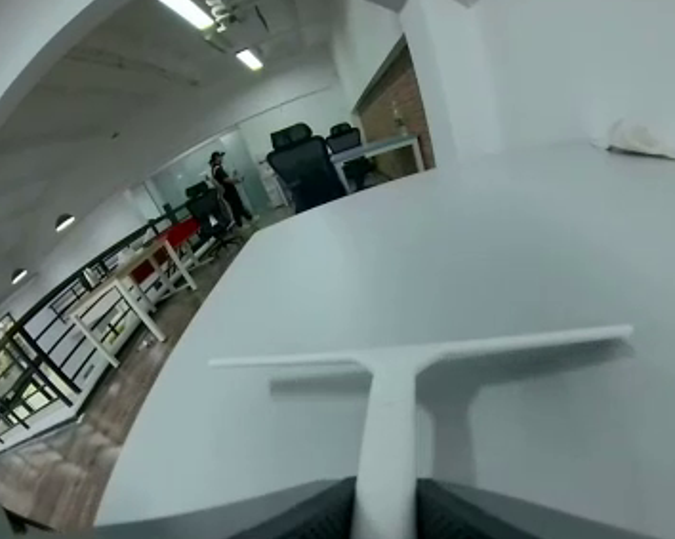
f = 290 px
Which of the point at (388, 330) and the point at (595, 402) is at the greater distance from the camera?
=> the point at (388, 330)
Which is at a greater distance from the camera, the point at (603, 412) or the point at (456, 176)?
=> the point at (456, 176)
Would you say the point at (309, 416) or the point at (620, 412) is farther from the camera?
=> the point at (309, 416)
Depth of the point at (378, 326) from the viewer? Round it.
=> about 8 inches
